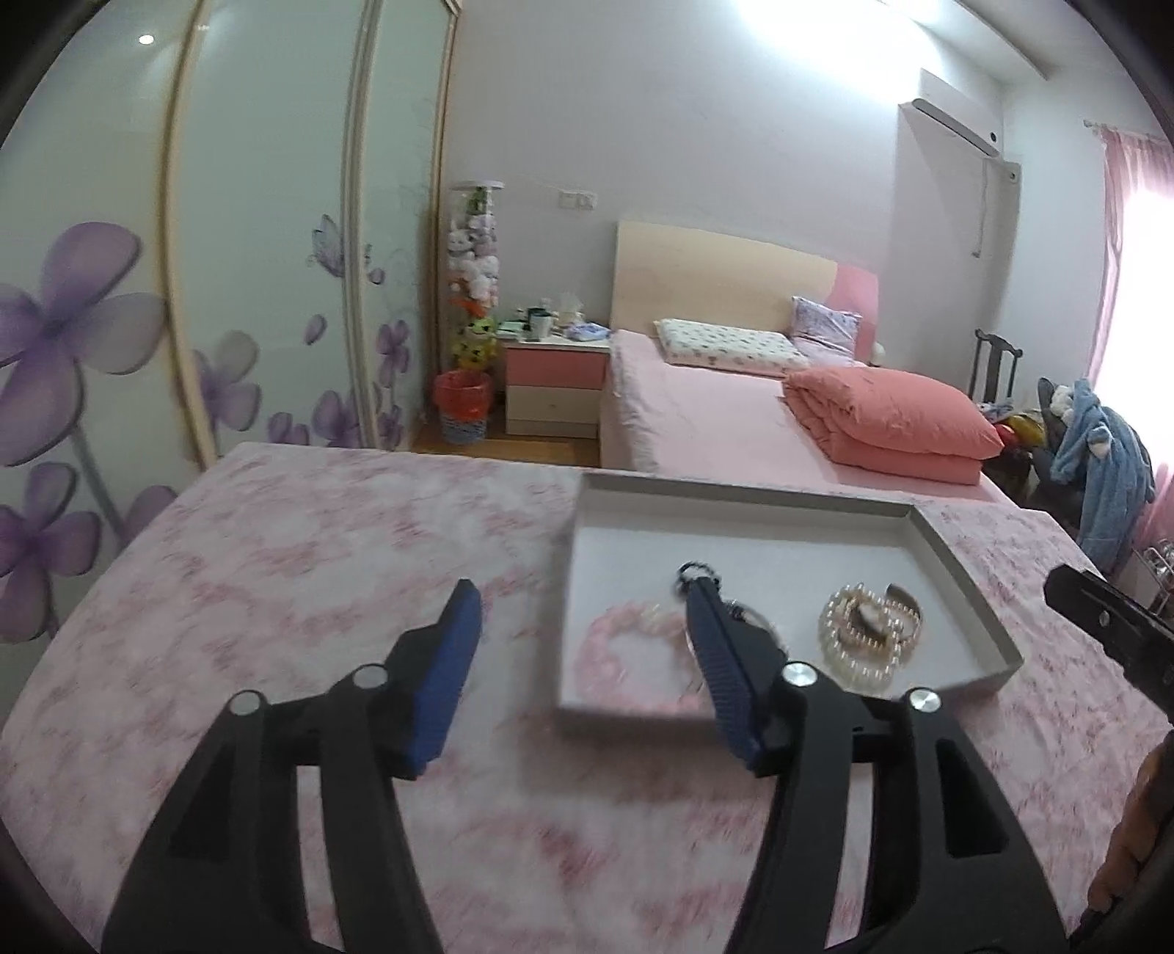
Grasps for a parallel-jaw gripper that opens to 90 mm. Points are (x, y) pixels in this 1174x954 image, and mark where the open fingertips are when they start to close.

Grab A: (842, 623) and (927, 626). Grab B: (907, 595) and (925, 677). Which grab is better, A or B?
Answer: A

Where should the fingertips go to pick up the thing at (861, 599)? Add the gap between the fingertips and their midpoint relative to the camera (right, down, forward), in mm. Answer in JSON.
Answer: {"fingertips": [[838, 613], [925, 619]], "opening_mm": 87, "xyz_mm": [224, 104, 272]}

